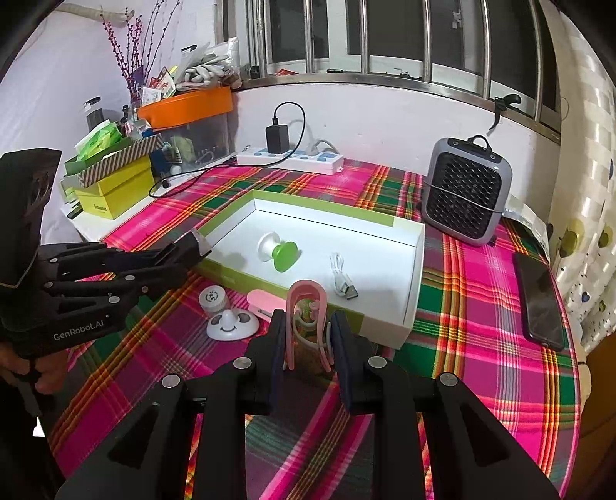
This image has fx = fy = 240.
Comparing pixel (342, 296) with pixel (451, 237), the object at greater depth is pixel (451, 237).
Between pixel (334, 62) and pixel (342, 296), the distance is 23.5 inches.
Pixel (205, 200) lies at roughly 15.6 inches from the camera.
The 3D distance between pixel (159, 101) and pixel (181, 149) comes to 6.0 inches.
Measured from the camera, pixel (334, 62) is 18.1 inches away.
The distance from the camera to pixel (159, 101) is 16.0 inches.
